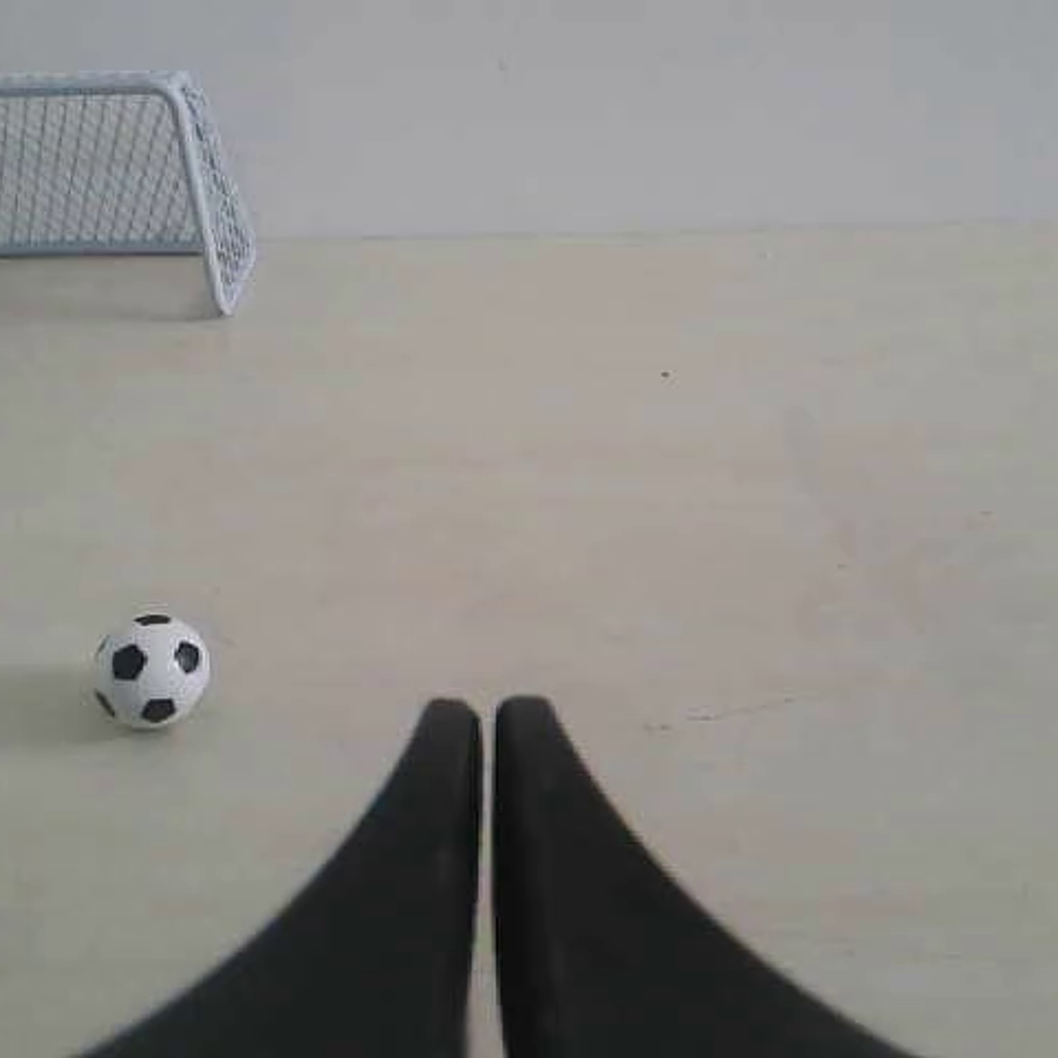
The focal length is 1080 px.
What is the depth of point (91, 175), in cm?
64.2
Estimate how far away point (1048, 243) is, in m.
0.639
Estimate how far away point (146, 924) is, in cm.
29.9
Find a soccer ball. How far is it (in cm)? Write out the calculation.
Position in the image: (153, 662)
Endpoints: (152, 613), (152, 728)
Size in the image = 728 - 613 = 115 px
Real size: about 3.6 cm
Depth = focal length * real size / size in the image = 1080 * 3.6 / 115 = 33.8 cm
